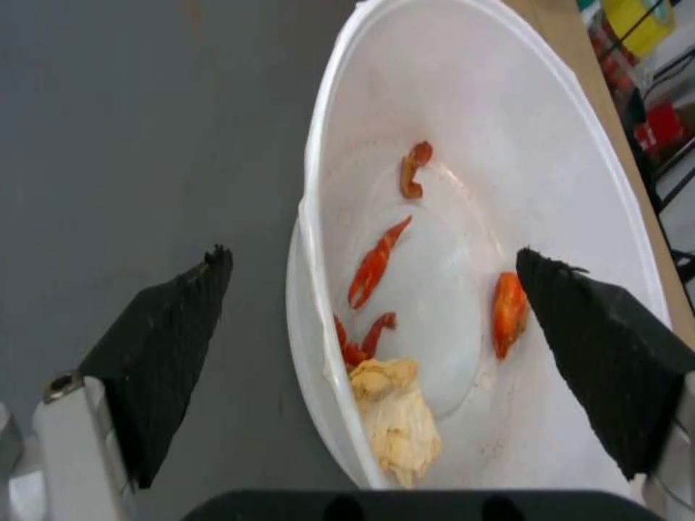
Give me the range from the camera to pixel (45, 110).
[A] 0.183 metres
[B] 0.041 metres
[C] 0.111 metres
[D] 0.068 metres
[A]
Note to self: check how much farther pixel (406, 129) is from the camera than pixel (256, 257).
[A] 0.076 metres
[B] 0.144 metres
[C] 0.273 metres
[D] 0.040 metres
[D]
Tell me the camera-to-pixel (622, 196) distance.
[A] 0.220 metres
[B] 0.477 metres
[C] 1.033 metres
[A]
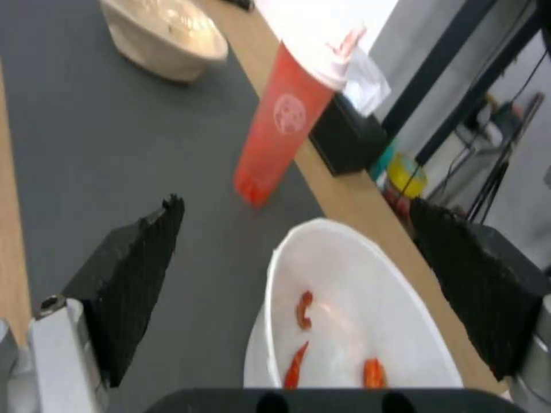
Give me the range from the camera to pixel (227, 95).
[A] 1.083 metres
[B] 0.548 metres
[B]
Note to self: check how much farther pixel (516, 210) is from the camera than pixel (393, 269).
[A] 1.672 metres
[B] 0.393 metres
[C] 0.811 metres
[A]
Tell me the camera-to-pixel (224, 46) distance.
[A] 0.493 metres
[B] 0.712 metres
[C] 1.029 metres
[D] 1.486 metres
[A]
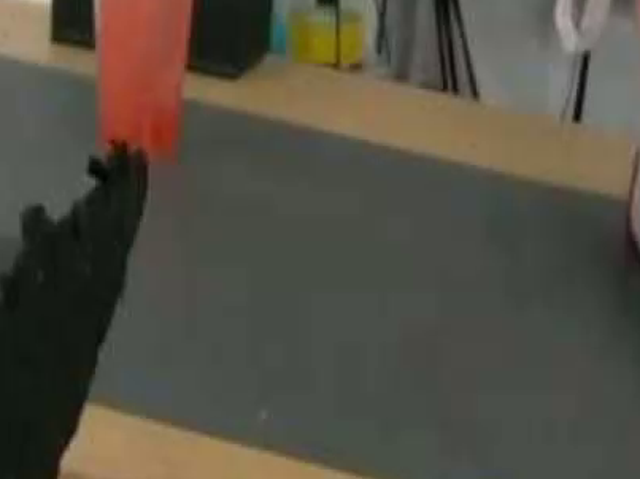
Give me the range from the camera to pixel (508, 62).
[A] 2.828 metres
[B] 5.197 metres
[A]
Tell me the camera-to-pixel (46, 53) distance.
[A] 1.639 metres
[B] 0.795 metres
[B]
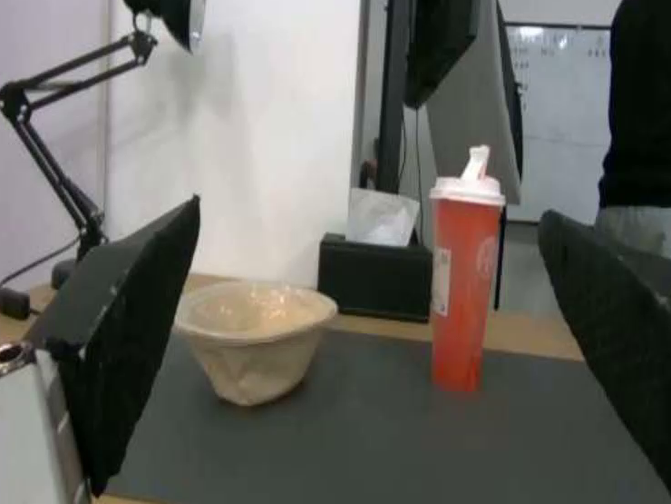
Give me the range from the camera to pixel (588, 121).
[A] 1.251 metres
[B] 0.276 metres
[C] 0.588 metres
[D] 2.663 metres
[D]
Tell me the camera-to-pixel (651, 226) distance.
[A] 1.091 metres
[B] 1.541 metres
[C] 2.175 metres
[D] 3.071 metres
[A]
